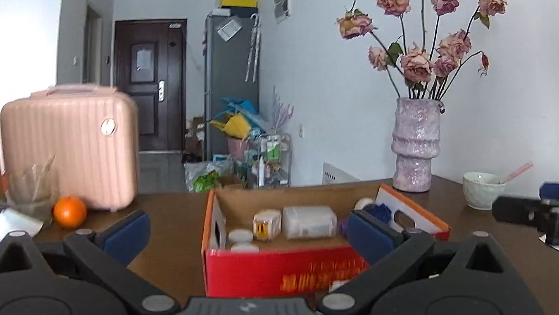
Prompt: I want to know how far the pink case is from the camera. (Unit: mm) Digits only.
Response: 534

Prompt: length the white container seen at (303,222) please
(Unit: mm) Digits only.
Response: 92

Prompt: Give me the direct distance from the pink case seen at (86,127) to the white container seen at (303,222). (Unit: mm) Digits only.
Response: 431

